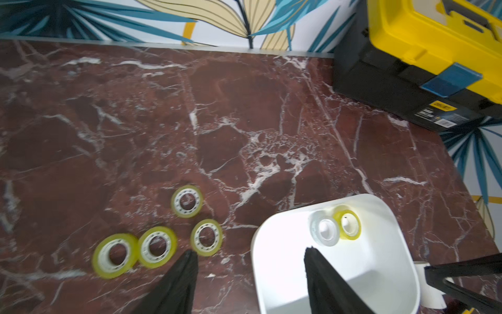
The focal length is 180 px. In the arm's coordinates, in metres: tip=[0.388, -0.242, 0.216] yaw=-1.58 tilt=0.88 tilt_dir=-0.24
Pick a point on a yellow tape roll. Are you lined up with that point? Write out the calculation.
Yellow tape roll: at (204, 251)
Where the gripper would land, going straight down: (217, 240)
Gap right in the picture ≈ -0.017 m
Gap up in the picture ≈ -0.014 m
Picture right, in the arm's axes = (cos(yaw), sin(yaw)) = (cos(-1.58), sin(-1.58)) = (-0.009, -1.000)
Picture up, in the arm's axes = (-sin(yaw), cos(yaw)) = (1.000, -0.009)
Move = gap right * picture right + gap up * picture up = -0.017 * (-0.009, -1.000) + (-0.014) * (1.000, -0.009) = (-0.014, 0.017) m
Goal = tip + move = (0.388, -0.242) + (-0.014, 0.017) = (0.374, -0.225) m
Length of the move = sqrt((-0.014)^2 + 0.017^2) = 0.022 m
Lined up (within 0.02 m)? 0.022 >= 0.02, so no
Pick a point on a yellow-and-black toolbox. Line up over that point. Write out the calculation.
Yellow-and-black toolbox: at (419, 51)
Where the gripper would land, going straight down: (217, 240)
Gap right in the picture ≈ 0.315 m
Gap up in the picture ≈ 0.281 m
Picture right, in the arm's axes = (cos(yaw), sin(yaw)) = (cos(-1.58), sin(-1.58)) = (-0.009, -1.000)
Picture up, in the arm's axes = (-sin(yaw), cos(yaw)) = (1.000, -0.009)
Move = gap right * picture right + gap up * picture up = 0.315 * (-0.009, -1.000) + 0.281 * (1.000, -0.009) = (0.278, -0.318) m
Goal = tip + move = (0.388, -0.242) + (0.278, -0.318) = (0.666, -0.560) m
Length of the move = sqrt(0.278^2 + (-0.318)^2) = 0.422 m
Lined up to begin with (within 0.02 m)? 0.422 >= 0.02, so no
